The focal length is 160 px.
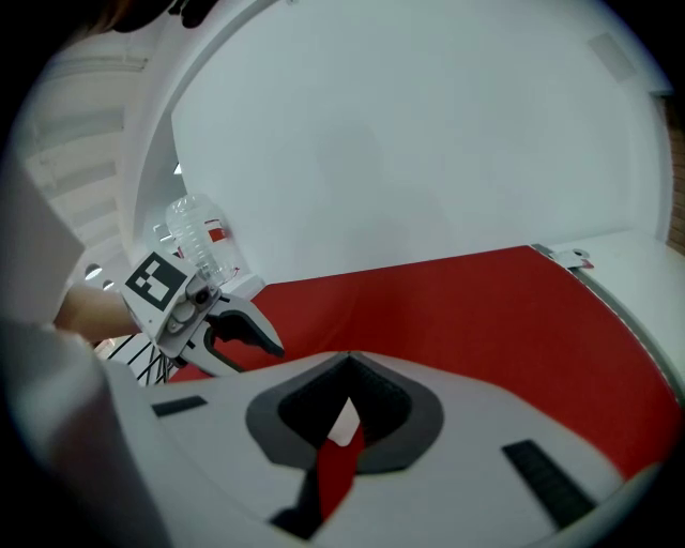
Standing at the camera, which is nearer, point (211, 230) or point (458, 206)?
point (458, 206)

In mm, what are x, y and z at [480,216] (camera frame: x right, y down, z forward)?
(426, -175, 410)

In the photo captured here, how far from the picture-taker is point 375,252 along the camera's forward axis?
0.565 meters

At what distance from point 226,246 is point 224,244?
0.062ft

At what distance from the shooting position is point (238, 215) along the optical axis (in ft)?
2.151

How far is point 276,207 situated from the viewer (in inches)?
23.13

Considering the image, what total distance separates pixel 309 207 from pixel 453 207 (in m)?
0.480

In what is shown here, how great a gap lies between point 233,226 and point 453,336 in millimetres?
930

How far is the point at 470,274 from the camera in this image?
383 millimetres

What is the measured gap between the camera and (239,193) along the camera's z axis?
60.1cm

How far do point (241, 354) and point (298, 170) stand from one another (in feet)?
2.008

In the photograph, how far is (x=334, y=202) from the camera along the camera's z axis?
1.722 ft

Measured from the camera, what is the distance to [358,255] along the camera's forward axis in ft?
1.932

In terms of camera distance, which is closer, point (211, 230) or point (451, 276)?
point (451, 276)

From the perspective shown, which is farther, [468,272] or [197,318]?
[468,272]

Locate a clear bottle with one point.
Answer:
[197, 241]

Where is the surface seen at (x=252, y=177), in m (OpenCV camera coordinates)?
(-0.380, -0.388, 0.553)

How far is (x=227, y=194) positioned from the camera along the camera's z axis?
61.9 cm
